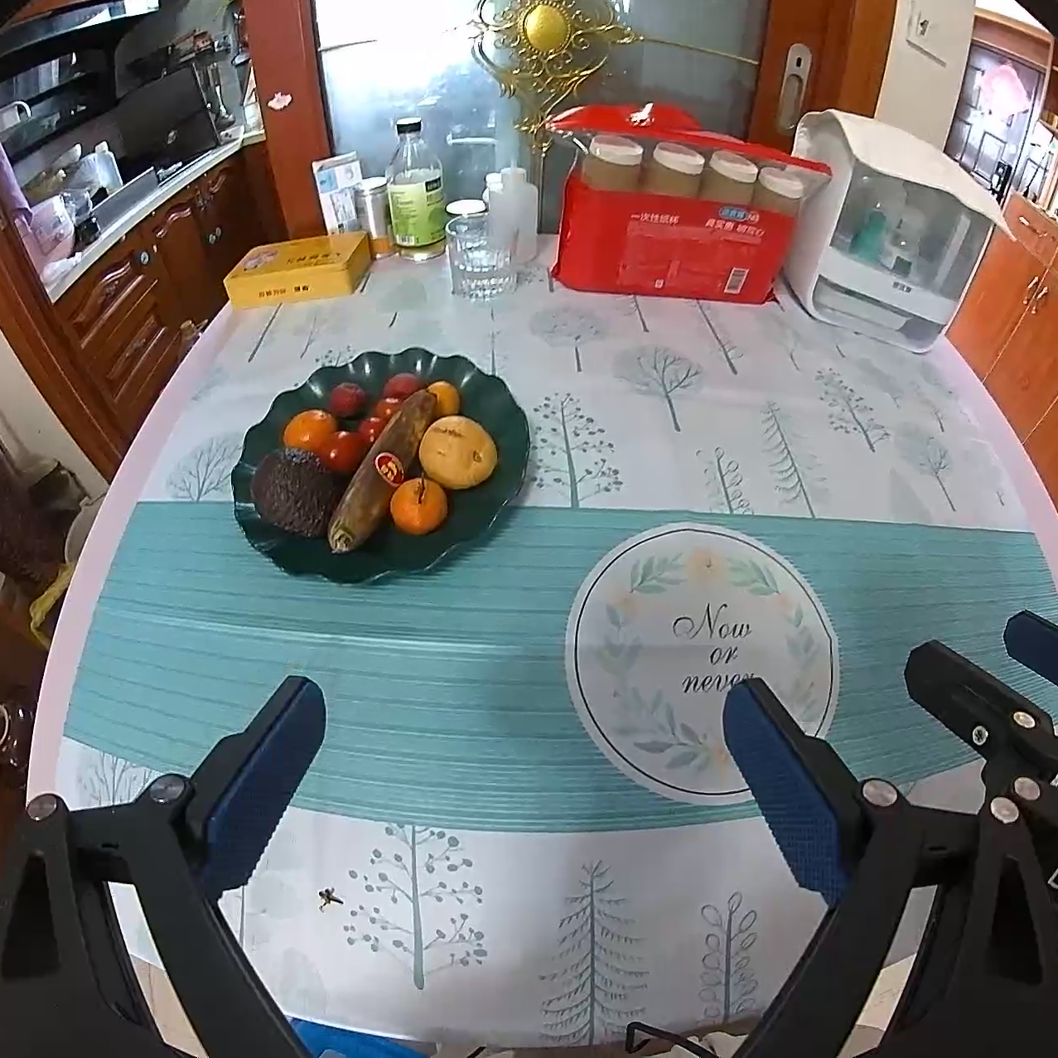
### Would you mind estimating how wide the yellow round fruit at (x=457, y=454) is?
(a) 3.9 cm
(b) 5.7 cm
b

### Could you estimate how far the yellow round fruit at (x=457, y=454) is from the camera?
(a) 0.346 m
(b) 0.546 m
a

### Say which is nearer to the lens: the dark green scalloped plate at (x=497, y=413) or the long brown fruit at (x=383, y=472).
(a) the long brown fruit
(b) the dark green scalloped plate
a

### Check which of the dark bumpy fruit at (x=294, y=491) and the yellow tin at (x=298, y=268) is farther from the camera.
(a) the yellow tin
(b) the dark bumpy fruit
a

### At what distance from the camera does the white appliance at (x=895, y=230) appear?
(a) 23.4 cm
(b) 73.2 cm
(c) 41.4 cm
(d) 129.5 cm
c

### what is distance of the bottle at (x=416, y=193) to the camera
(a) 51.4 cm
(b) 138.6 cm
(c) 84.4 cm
a

